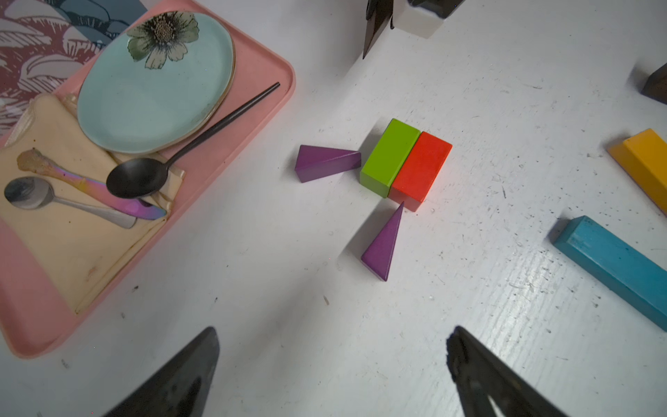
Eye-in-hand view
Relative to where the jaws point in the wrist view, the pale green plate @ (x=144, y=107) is 6 centimetres up.
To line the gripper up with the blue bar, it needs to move 21 centimetres to the right.
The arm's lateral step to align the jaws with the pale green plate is 23 centimetres to the left.
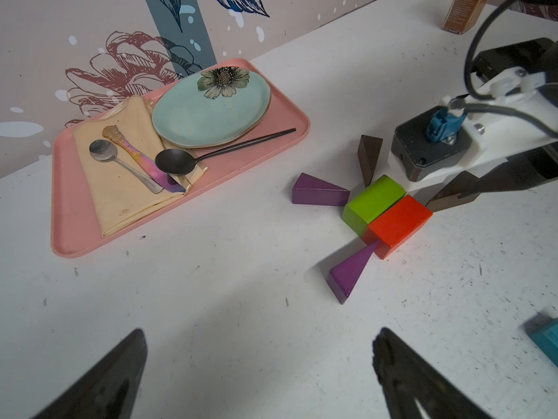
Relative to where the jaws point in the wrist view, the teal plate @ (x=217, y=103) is 5 centimetres up.
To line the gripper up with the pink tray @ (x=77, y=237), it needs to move 24 centimetres to the left.
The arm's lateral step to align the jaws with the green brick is 13 centimetres to the right.
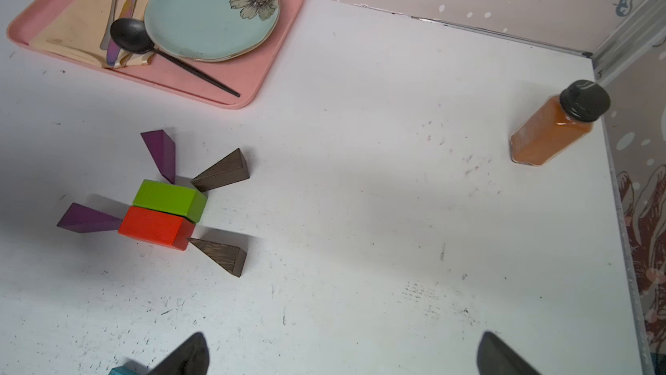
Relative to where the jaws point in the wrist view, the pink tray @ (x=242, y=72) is 6 centimetres up.
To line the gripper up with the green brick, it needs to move 20 centimetres to the left.
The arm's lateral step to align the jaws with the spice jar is 24 centimetres to the right.
